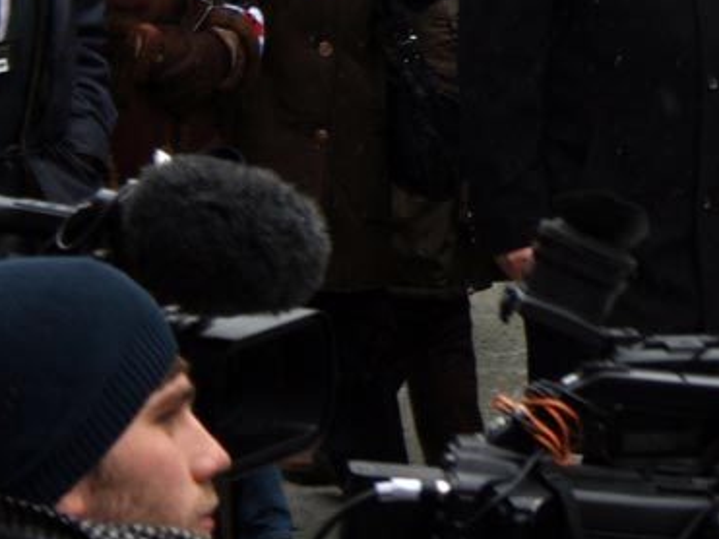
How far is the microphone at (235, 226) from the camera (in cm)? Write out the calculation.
Opposite edges: (112, 247), (331, 247)
Physical size parallel to the image plane: about 26.3 cm
Size in the image = 331 - 112 = 219 px
Focal length: about 7210 px
Distance = focal length * physical size / size in the image = 7210 * 26.3 / 219 = 865.9 cm
